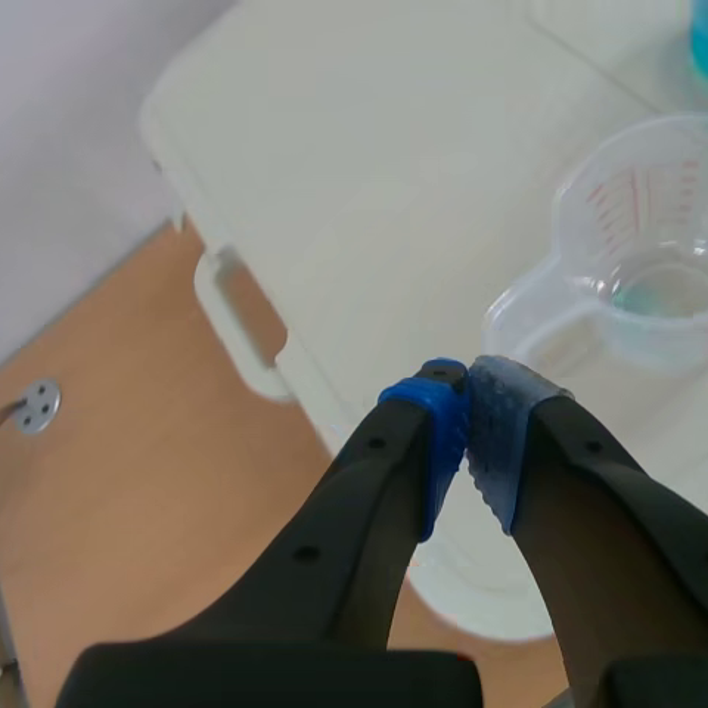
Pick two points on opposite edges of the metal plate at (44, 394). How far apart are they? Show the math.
Physical span ≈ 7.4 cm
Edges: (24, 433), (51, 379)
Span in the image = sqrt((51 - 24)^2 + (433 - 379)^2) = 60 px
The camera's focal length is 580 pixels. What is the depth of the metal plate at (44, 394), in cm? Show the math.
Depth = focal length * physical span / span in the image = 580 * 7.4 / 60 = 71.5 cm
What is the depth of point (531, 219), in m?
0.338
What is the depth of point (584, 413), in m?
0.103
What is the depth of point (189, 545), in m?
0.597
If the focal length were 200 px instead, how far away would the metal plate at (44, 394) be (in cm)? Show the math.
Depth = focal length * physical span / span in the image = 200 * 7.4 / 60 = 24.7 cm
